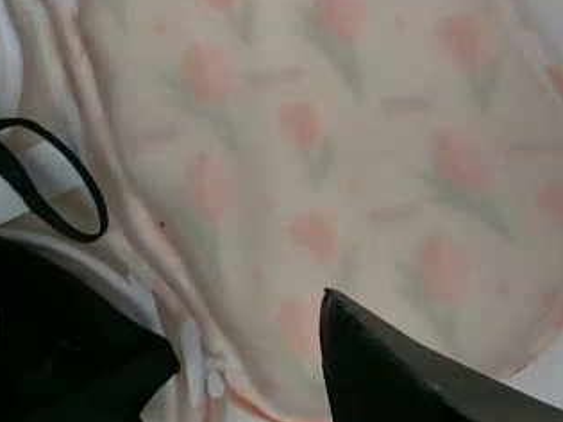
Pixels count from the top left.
Find the distance between the laundry bag near (310, 84) and the camera. Report lengths in centimetres. Round it. 31
Please report the distance between the lens and point (218, 20). Report lengths in centimetres. Round it. 31
camera to point (199, 75) distance pls
Report lengths in centimetres. Round it. 31
Depth ordering question: point (517, 337) in front of point (52, 267) relative to the camera? no
Estimate how far from the lens point (420, 86) is. Report lengths in centimetres. Round it. 32
What's the range from the camera to point (433, 122)? Report lengths in centimetres. Round it. 32
